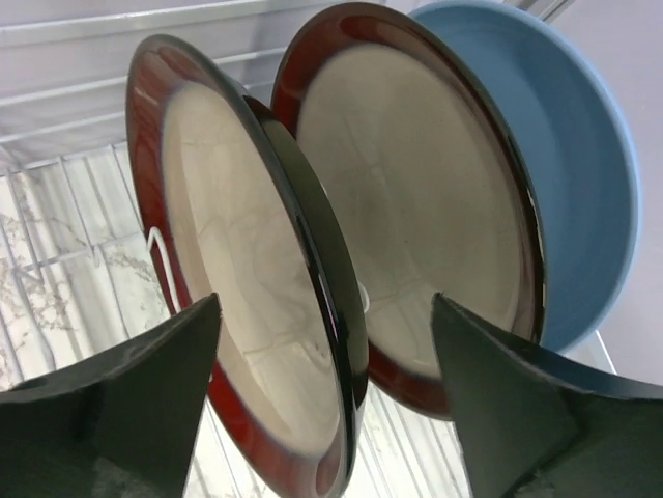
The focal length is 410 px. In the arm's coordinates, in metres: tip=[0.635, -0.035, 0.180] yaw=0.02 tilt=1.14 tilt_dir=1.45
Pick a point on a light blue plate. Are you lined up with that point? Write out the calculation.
Light blue plate: at (565, 119)
Spot straight below the gripper: (324, 306)
Error right in the image ≈ 0.097 m
Error up in the image ≈ 0.076 m
Image right, in the arm's axes = (cos(yaw), sin(yaw)) = (cos(0.02), sin(0.02)) = (1.000, 0.020)
Image up, in the arm's axes = (-sin(yaw), cos(yaw)) = (-0.020, 1.000)
Move = error right × image right + error up × image up = 0.097 × (1.000, 0.020) + 0.076 × (-0.020, 1.000) = (0.095, 0.078) m
New position = tip + move = (0.635, -0.035) + (0.095, 0.078) = (0.730, 0.043) m
Distance to move = √(0.095² + 0.078²) = 0.123 m
Lined up (within 0.02 m)? 0.123 ≥ 0.02, so no
